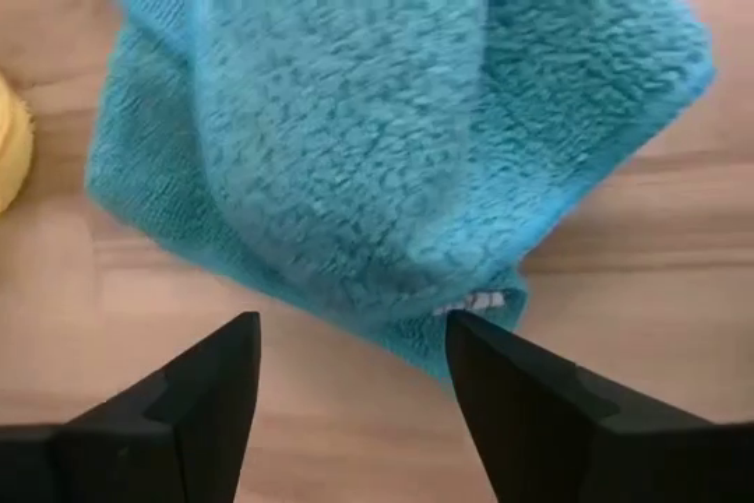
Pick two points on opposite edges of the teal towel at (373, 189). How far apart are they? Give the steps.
Real size ≈ 14.3 cm
Endpoints: (90, 189), (591, 189)
Size in pixels = 591 - 90 = 501 px
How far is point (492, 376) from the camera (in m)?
0.08
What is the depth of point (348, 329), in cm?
15.0
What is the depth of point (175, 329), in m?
0.17
